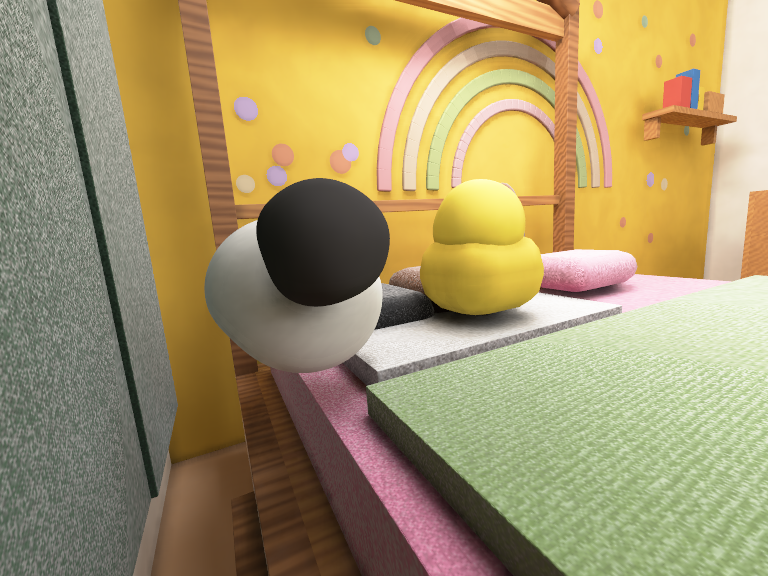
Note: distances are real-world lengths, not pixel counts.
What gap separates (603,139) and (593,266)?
163.5cm

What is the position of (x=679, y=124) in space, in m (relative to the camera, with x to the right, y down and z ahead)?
(2.202, -1.218, 2.537)

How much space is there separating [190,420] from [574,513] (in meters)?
1.498

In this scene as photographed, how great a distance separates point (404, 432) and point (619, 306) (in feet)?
2.541

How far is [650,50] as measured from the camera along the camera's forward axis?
8.011 ft

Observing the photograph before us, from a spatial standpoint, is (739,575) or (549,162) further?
(549,162)

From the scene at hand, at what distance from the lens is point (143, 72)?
1189 millimetres

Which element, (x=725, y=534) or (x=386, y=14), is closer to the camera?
(x=725, y=534)

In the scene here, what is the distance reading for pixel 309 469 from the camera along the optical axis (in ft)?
2.395

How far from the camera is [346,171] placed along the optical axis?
1.549 meters

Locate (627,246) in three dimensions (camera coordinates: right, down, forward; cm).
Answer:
(186.3, -31.7, 260.5)

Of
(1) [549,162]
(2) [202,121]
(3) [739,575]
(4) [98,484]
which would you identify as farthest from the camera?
(1) [549,162]

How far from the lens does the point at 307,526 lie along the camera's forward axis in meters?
0.588

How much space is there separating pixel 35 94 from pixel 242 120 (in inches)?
42.34

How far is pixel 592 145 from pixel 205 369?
2618 mm

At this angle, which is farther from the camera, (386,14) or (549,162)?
(549,162)

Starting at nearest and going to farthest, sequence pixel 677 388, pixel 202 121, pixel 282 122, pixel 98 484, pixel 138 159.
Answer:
pixel 98 484 → pixel 677 388 → pixel 202 121 → pixel 138 159 → pixel 282 122

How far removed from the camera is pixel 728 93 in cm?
289.6

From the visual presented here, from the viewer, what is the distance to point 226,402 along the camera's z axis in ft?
4.734

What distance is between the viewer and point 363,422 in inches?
20.97

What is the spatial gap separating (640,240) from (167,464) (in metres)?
3.327

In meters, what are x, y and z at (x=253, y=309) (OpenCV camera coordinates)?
(-0.181, 0.030, 0.474)

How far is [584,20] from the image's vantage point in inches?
83.17
